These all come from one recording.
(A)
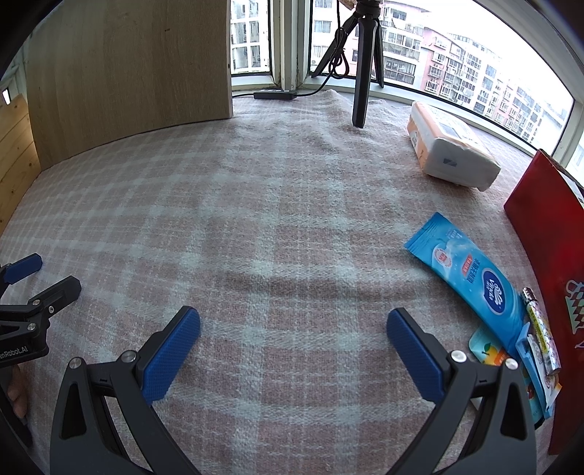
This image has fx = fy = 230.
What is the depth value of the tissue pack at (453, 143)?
approx. 0.148m
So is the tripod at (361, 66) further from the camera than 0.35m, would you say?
no
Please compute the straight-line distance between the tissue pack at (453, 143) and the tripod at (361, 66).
approx. 0.148m
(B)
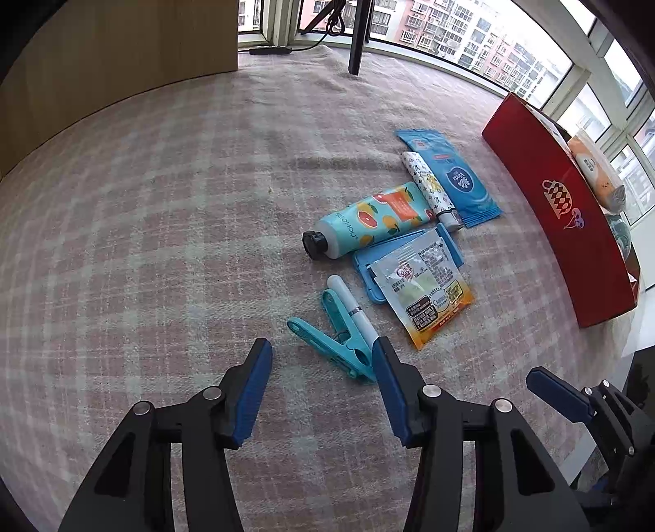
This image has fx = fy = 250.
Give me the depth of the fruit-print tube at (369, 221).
approx. 0.153m
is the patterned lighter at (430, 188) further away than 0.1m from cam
yes
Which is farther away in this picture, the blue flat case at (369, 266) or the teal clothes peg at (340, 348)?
the blue flat case
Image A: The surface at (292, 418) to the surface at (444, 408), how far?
approx. 0.072m
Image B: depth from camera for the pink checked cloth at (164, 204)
approx. 0.153m
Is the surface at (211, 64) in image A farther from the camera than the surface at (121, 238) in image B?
yes
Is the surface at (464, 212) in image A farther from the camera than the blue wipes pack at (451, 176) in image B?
no
